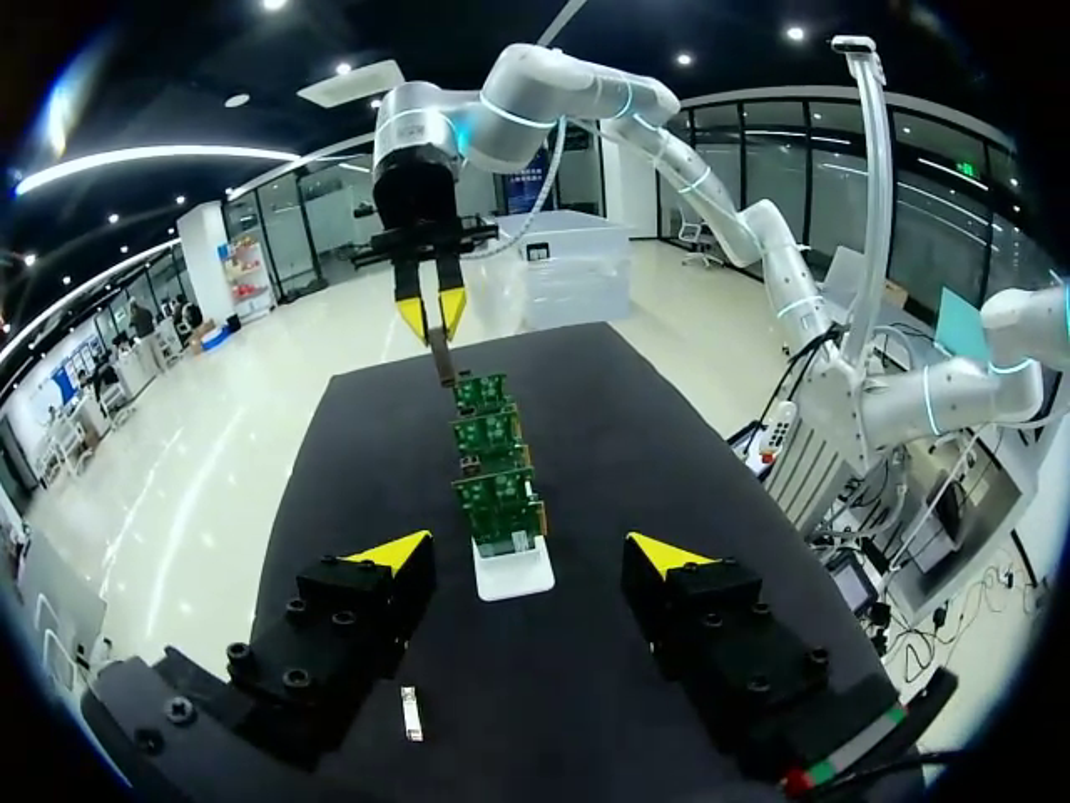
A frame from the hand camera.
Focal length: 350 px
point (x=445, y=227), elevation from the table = 320 millimetres
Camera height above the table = 347 millimetres
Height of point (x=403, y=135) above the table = 425 millimetres
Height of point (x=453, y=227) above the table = 318 millimetres
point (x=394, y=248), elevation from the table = 311 millimetres
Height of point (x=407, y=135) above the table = 423 millimetres
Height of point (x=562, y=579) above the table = 0 millimetres
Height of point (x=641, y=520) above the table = 0 millimetres
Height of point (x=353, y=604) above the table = 280 millimetres
